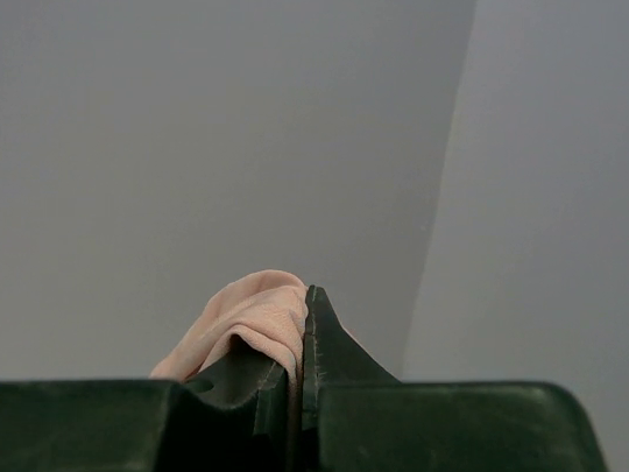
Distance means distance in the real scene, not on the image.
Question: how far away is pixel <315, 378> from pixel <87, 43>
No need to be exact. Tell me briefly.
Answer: ~17 inches

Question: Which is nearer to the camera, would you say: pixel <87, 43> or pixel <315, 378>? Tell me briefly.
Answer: Closer: pixel <315, 378>

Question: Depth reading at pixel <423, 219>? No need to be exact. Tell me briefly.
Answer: About 23 inches from the camera.

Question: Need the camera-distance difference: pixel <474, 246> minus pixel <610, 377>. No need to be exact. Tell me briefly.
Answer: By about 5 inches.

